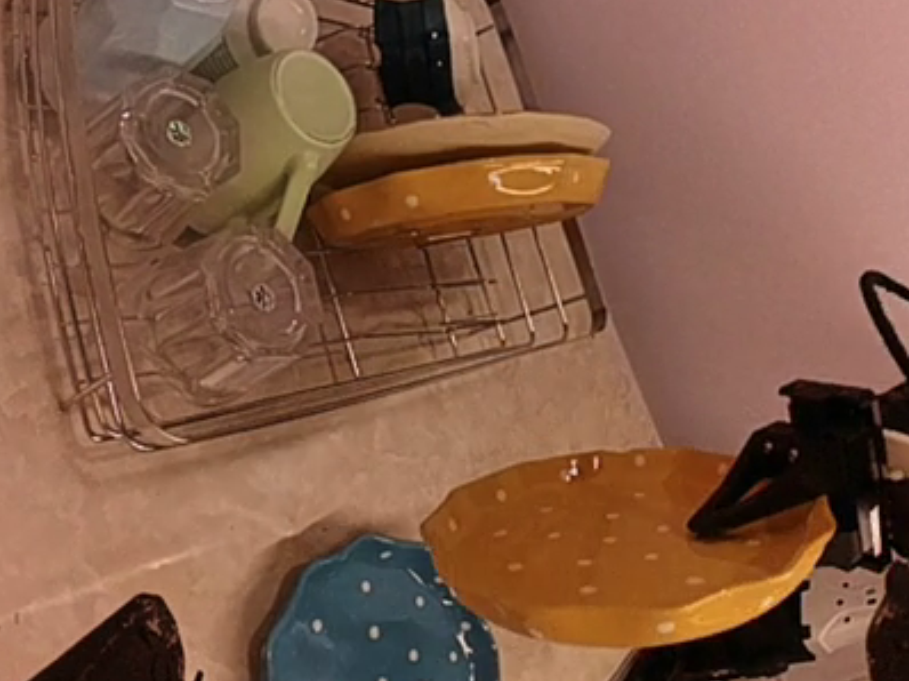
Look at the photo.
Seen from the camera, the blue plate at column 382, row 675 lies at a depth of 444 mm.
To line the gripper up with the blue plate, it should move 81 mm to the left and 347 mm down.
